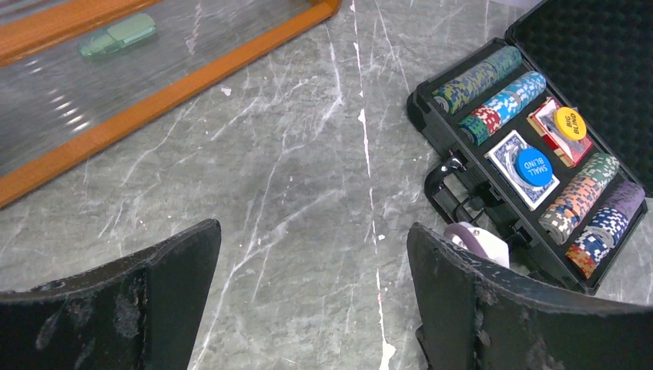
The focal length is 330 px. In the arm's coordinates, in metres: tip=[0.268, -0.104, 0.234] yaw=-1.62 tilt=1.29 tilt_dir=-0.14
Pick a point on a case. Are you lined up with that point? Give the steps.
Case: pixel (493, 200)
Spot straight below the gripper: (256, 280)
Error right in the picture ≈ 0.274 m
Error up in the picture ≈ 0.101 m
Picture right, in the arm's axes = (cos(yaw), sin(yaw)) = (cos(-1.62), sin(-1.62)) = (-0.049, -0.999)
Picture up, in the arm's axes = (-sin(yaw), cos(yaw)) = (0.999, -0.049)
Move = error right × picture right + error up × picture up = 0.274 × (-0.049, -0.999) + 0.101 × (0.999, -0.049) = (0.087, -0.279) m
New position = tip + move = (0.268, -0.104) + (0.087, -0.279) = (0.355, -0.383) m
Distance to move = √(0.087² + (-0.279)²) = 0.292 m
Lined up (within 0.02 m)? 0.292 ≥ 0.02, so no
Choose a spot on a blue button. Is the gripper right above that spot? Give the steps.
Blue button: pixel (531, 165)
Spot straight below the gripper: (256, 280)
Error right in the picture ≈ 0.311 m
Error up in the picture ≈ 0.137 m
Picture right, in the arm's axes = (cos(yaw), sin(yaw)) = (cos(-1.62), sin(-1.62)) = (-0.049, -0.999)
Picture up, in the arm's axes = (-sin(yaw), cos(yaw)) = (0.999, -0.049)
Move = error right × picture right + error up × picture up = 0.311 × (-0.049, -0.999) + 0.137 × (0.999, -0.049) = (0.122, -0.317) m
New position = tip + move = (0.268, -0.104) + (0.122, -0.317) = (0.390, -0.421) m
Distance to move = √(0.122² + (-0.317)²) = 0.340 m
Lined up (within 0.02 m)? 0.340 ≥ 0.02, so no
